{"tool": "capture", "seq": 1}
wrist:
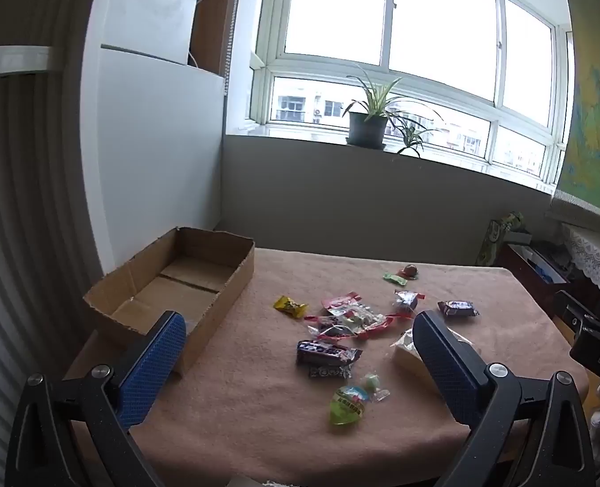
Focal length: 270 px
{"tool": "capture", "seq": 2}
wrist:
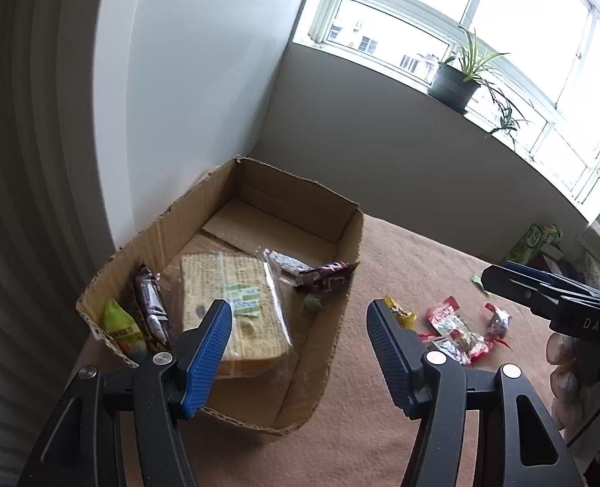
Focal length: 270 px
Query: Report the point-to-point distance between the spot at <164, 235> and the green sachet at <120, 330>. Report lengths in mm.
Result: Around 93 millimeters
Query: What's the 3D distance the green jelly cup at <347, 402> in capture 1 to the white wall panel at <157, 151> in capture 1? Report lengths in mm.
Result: Around 517 millimeters
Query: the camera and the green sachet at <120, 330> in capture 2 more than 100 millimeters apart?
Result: Yes
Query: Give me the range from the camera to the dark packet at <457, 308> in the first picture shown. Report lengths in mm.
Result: Around 401 millimeters
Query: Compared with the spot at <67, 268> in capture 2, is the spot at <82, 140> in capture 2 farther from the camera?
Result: No
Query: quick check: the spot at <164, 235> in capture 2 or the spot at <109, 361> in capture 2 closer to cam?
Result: The spot at <109, 361> in capture 2
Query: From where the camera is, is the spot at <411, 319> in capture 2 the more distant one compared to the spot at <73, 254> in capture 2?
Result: Yes
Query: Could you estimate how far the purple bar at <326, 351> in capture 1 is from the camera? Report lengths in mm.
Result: Around 303 millimeters
